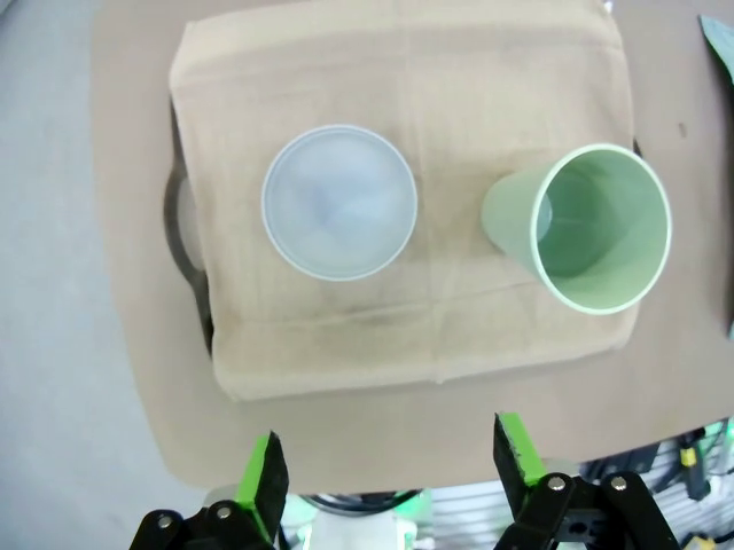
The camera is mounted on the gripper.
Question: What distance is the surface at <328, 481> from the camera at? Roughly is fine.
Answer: 16 in.

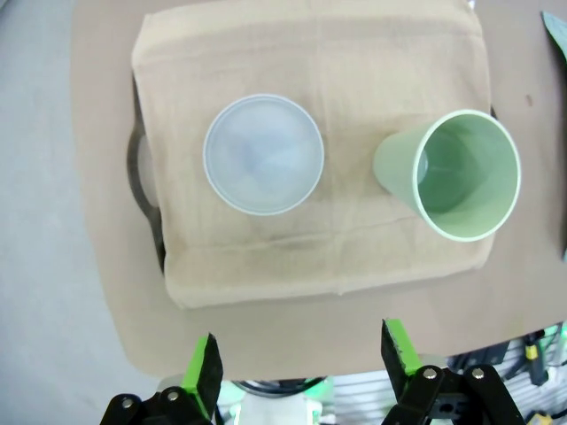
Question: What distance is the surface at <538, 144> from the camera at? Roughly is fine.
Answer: 15 in.

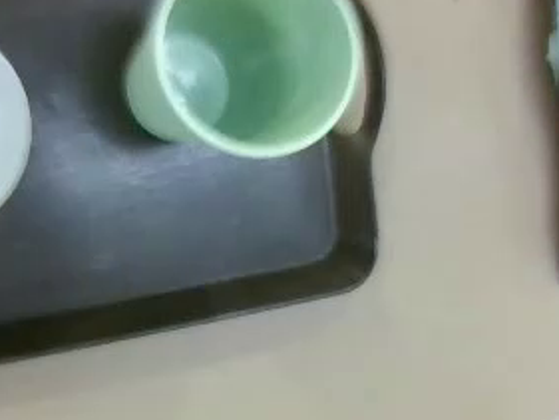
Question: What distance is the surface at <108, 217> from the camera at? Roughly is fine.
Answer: 18 in.

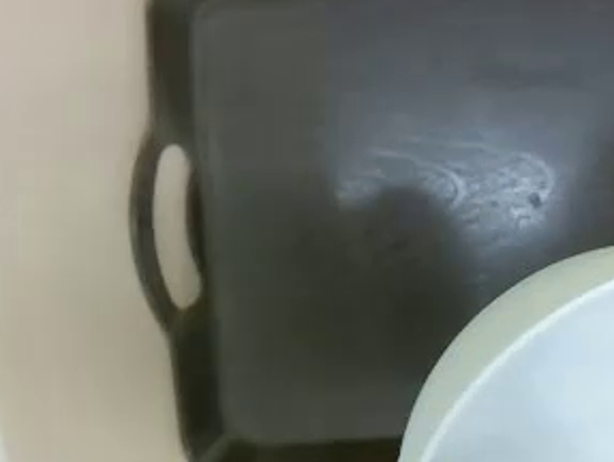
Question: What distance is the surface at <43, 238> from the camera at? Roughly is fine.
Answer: 16 in.

